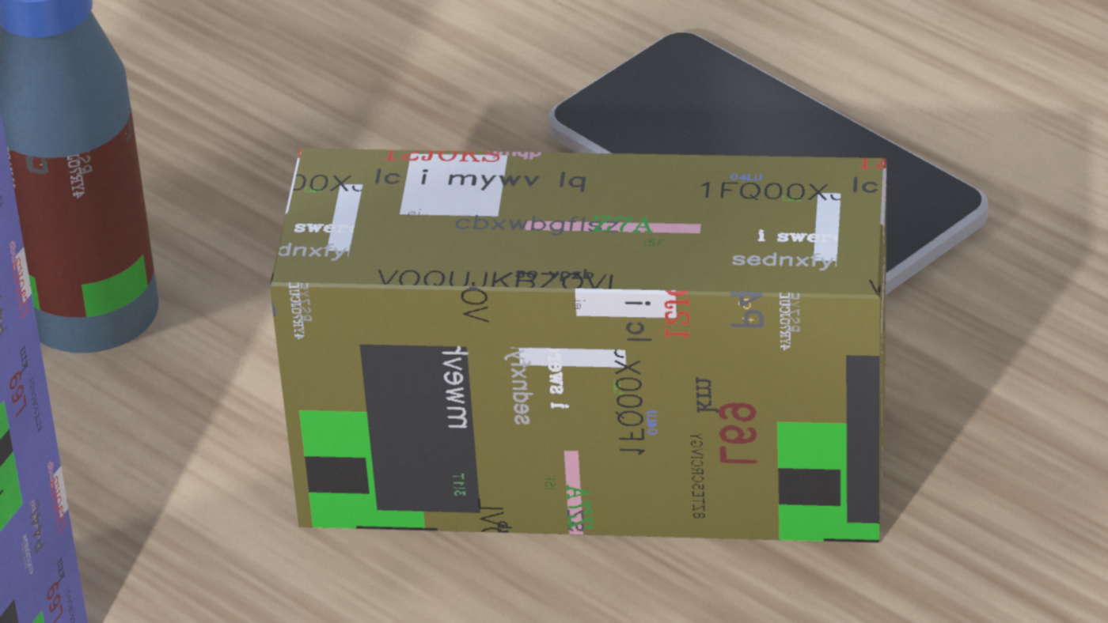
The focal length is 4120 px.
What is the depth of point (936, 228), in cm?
132.9
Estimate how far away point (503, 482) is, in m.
1.227
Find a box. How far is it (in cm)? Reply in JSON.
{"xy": [585, 343], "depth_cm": 118.8}
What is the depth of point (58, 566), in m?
1.182
